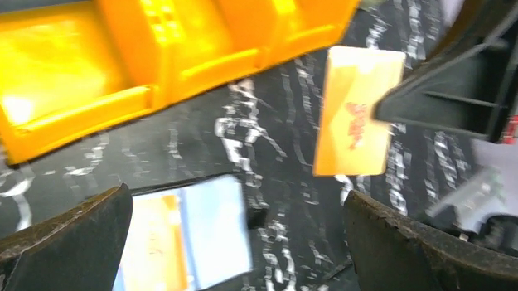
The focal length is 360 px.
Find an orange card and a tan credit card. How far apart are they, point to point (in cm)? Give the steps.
Orange card: pixel (155, 274), depth: about 30.2 cm
Tan credit card: pixel (365, 70), depth: about 23.1 cm
Gap in the image plane: about 21.9 cm
Depth gap = 30.2 - 23.1 = 7.1 cm
Distance = sqrt(gap in the image plane^2 + depth gap^2) = sqrt(21.9^2 + 7.1^2) = 23.0 cm
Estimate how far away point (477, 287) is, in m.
0.07
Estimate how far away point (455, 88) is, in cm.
24.2
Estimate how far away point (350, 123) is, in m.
0.24
